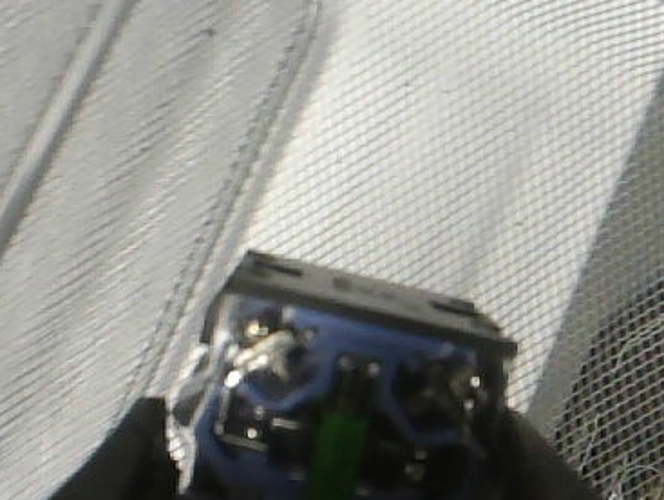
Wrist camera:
Of the spot at pixel (366, 386) and the spot at pixel (33, 149), nearest the camera position is the spot at pixel (366, 386).
The spot at pixel (145, 129) sits 0.340 m from the camera.
The actual distance between the spot at pixel (33, 149) and the spot at pixel (246, 4) is close to 0.143 m.
The difference in camera distance, the spot at pixel (315, 91) minus the spot at pixel (243, 415), is 0.254 m.
The distance from the camera to the spot at pixel (28, 459) comes out to 0.331 m.
The spot at pixel (246, 4) has a depth from the camera of 0.325 m.
Between the spot at pixel (366, 386) and the spot at pixel (145, 129), the distance is 0.258 m.
